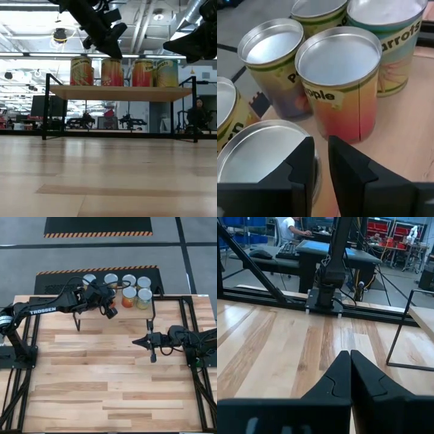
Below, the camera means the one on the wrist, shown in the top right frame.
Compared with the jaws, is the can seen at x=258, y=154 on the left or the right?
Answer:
left
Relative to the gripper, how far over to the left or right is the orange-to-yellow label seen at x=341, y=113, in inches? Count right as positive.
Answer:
0.9
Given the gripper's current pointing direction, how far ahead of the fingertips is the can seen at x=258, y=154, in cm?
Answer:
1.7
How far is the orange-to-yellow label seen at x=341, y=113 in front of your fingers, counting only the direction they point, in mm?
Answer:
53
